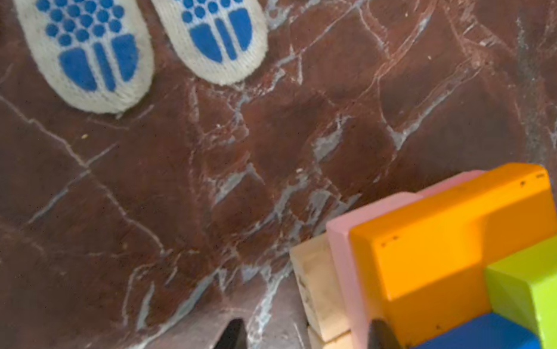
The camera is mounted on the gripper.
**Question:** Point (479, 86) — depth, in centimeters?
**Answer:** 15.3 centimeters

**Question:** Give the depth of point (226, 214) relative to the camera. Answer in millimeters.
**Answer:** 131 millimeters

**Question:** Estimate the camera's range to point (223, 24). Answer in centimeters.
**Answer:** 12.1 centimeters

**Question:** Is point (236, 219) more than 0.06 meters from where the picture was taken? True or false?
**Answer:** true

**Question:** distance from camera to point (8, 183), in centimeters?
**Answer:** 11.6 centimeters

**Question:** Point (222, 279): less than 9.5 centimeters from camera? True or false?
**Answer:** false

